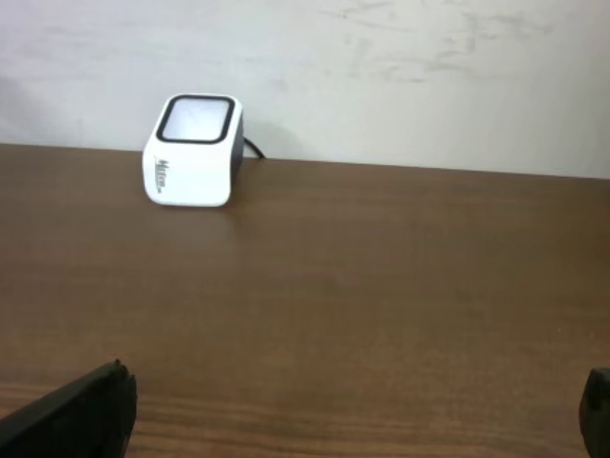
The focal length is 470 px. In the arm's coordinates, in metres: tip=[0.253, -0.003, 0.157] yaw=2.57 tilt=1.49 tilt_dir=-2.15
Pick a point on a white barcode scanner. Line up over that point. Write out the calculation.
White barcode scanner: at (193, 152)
Where the gripper would land: below the image
Error right in the image ≈ -0.162 m
Error up in the image ≈ 0.382 m
Image right, in the arm's axes = (cos(yaw), sin(yaw)) = (cos(2.57), sin(2.57)) = (-0.841, 0.541)
Image up, in the arm's axes = (-sin(yaw), cos(yaw)) = (-0.541, -0.841)
Move = error right × image right + error up × image up = -0.162 × (-0.841, 0.541) + 0.382 × (-0.541, -0.841) = (-0.070, -0.409) m
New position = tip + move = (0.253, -0.003) + (-0.070, -0.409) = (0.183, -0.412) m
Distance to move = √((-0.070)² + (-0.409)²) = 0.415 m
Lined up to begin with (within 0.02 m)? 0.415 ≥ 0.02, so no
